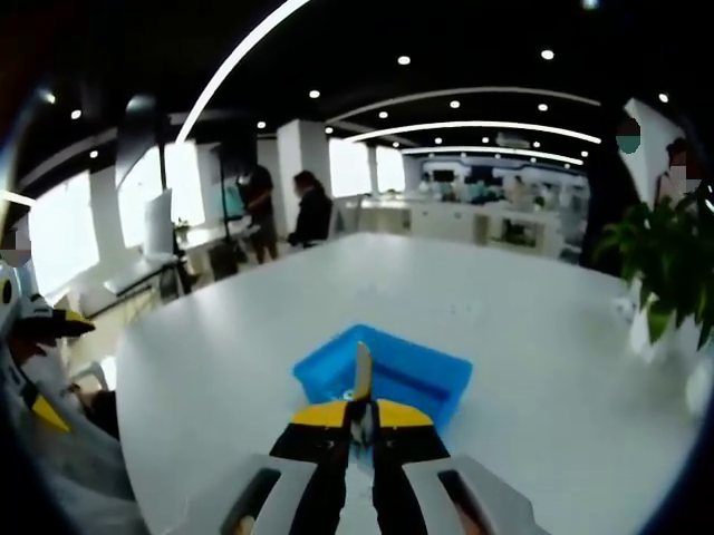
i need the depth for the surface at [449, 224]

around 7.9 feet

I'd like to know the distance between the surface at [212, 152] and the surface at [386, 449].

around 7.0 feet

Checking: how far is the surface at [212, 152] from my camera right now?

around 4.7 feet

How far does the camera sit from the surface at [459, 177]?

around 14.6 feet

